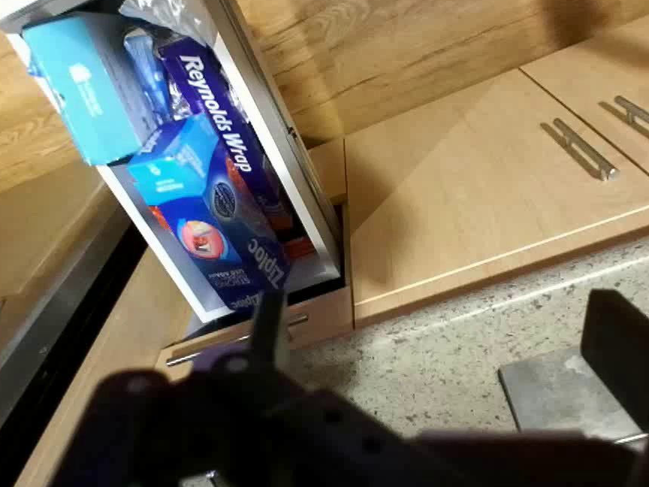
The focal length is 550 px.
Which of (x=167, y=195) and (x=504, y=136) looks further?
(x=504, y=136)

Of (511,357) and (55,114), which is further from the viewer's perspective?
(55,114)

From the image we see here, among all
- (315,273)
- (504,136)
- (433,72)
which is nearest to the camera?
(315,273)

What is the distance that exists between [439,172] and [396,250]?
0.737ft

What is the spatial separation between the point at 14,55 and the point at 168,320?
0.86m

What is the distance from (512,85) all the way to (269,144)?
632 millimetres

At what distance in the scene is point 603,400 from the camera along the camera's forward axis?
82.6cm

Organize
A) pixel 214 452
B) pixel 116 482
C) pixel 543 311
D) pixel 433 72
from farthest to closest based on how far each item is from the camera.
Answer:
pixel 433 72 → pixel 543 311 → pixel 214 452 → pixel 116 482

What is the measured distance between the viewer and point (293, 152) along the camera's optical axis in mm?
815

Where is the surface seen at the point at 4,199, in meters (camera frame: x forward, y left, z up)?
(1.341, 0.774, 0.106)

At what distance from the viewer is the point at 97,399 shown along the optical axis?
0.339 ft

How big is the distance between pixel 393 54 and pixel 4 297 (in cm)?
97.3

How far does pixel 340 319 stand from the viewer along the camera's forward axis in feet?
2.30

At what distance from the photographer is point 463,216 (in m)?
0.80

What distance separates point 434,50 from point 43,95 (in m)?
0.95

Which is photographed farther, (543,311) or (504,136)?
(504,136)

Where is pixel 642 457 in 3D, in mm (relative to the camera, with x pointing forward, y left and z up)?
(79, -46, -31)

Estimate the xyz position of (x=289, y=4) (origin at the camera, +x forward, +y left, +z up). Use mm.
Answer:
(1256, 79, 541)

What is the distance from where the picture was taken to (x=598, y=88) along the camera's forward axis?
97.3 centimetres

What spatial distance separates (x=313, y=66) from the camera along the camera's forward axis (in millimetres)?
1323

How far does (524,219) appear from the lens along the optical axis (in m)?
0.73

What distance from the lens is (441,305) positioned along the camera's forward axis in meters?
0.60

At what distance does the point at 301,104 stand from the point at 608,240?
0.91 m
